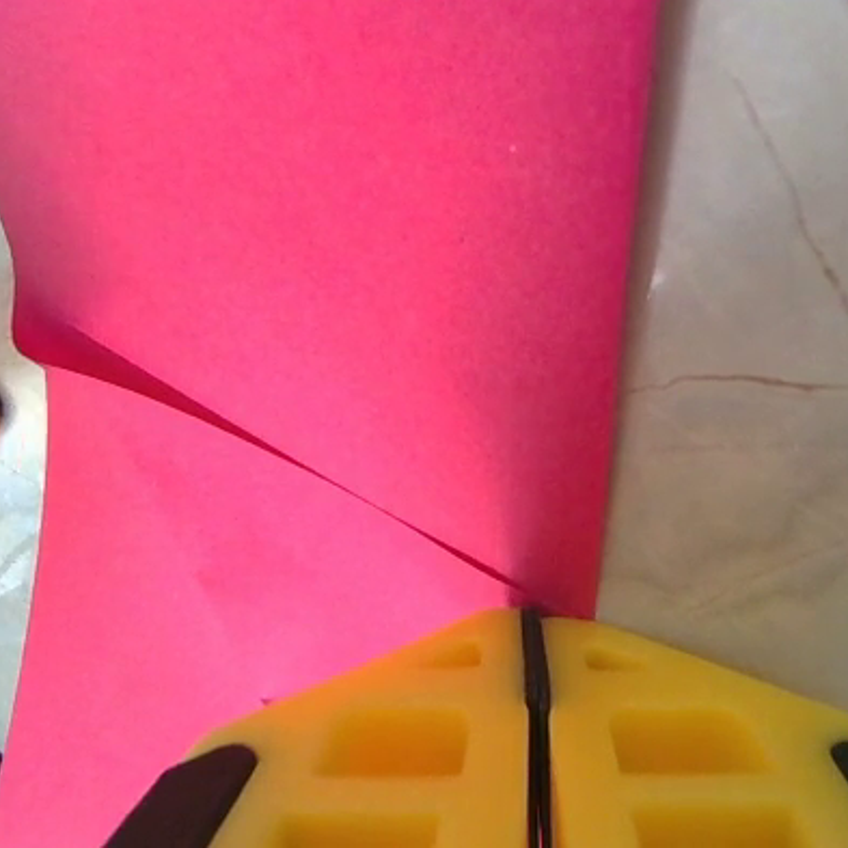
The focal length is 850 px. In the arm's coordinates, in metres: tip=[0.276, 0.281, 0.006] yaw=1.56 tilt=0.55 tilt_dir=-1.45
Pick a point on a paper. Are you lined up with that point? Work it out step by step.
Paper: at (296, 72)
Spot straight below the gripper: (544, 651)
Gap right in the image ≈ -0.023 m
Gap up in the image ≈ 0.061 m
Image right, in the arm's axes = (cos(yaw), sin(yaw)) = (cos(1.56), sin(1.56)) = (0.011, 1.000)
Image up, in the arm's axes = (-sin(yaw), cos(yaw)) = (-1.000, 0.011)
Move = gap right × image right + gap up × image up = -0.023 × (0.011, 1.000) + 0.061 × (-1.000, 0.011) = (-0.061, -0.022) m
Goal = tip + move = (0.276, 0.281) + (-0.061, -0.022) = (0.215, 0.259) m
Distance to move = √((-0.061)² + (-0.022)²) = 0.065 m
Lined up (within 0.02 m)? 0.065 ≥ 0.02, so no
